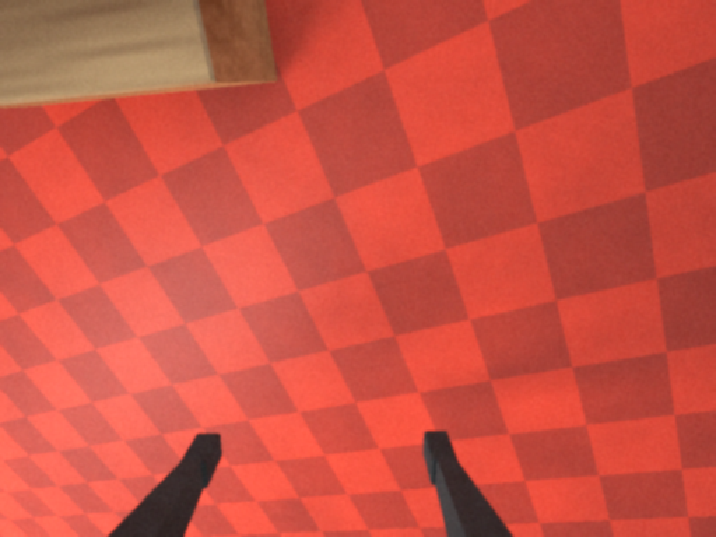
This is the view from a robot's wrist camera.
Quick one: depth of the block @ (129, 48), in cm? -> about 8.6 centimetres
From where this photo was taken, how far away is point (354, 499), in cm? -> about 20.3 centimetres
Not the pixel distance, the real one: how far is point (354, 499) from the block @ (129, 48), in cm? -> about 21.3 centimetres
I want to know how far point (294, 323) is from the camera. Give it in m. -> about 0.159 metres
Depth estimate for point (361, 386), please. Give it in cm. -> about 16.7 centimetres
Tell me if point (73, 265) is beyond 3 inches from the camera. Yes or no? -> yes
